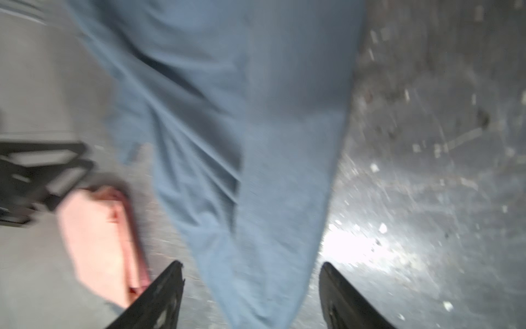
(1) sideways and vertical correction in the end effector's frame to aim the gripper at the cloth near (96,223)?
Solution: Left 30.9 cm, down 17.7 cm.
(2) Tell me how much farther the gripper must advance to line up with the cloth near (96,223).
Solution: 22.1 cm.
